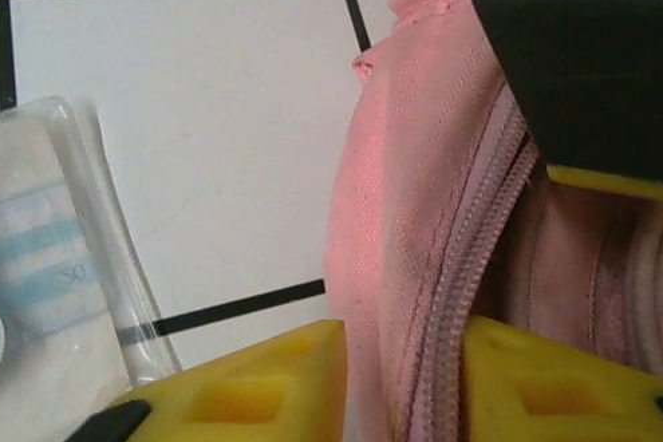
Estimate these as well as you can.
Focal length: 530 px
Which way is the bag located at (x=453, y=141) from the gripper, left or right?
Hmm, right.
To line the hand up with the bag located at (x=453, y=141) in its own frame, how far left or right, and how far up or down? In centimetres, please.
The gripper should go 1.0 centimetres right and 3.1 centimetres up.
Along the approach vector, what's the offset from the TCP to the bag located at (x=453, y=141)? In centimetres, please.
1.8 centimetres or so.
